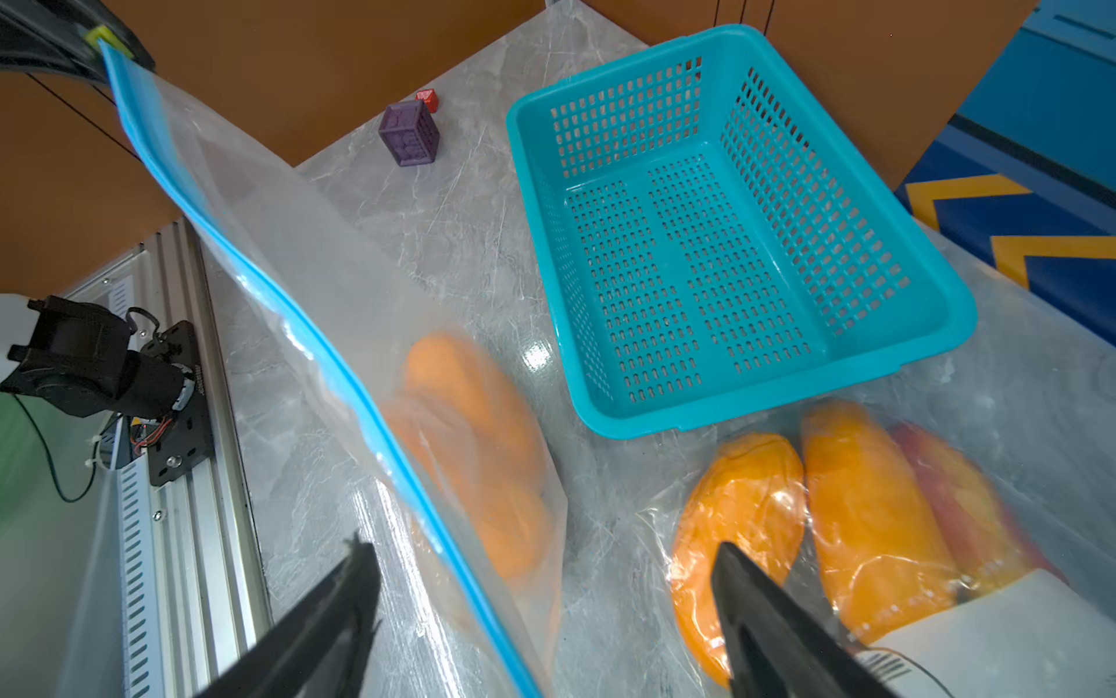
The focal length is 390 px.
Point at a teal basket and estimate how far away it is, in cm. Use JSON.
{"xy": [746, 280], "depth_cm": 39.5}
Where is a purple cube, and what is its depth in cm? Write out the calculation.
Pixel: (408, 132)
Edges: (385, 145), (433, 122)
Size in the image = √((433 − 385)² + (145 − 122)²) = 53 px
Real size ≈ 7.2 cm
Distance = focal length × real size ÷ size in the image = 390 × 7.2 ÷ 53 = 53.0 cm
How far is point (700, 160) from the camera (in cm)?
46.4
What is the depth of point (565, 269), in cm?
36.2
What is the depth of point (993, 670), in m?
0.185
